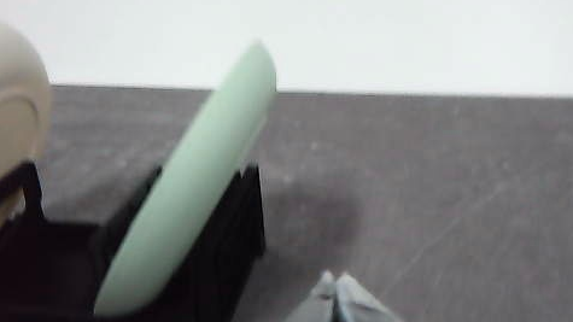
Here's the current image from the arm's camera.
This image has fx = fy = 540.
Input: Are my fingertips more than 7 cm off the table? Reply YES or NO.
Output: YES.
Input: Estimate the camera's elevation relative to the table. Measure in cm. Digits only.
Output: 26
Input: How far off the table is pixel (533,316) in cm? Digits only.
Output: 0
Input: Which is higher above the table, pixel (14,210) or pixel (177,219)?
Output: pixel (177,219)
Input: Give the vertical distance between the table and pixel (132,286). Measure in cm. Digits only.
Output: 8
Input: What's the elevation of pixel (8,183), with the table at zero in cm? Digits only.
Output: 7
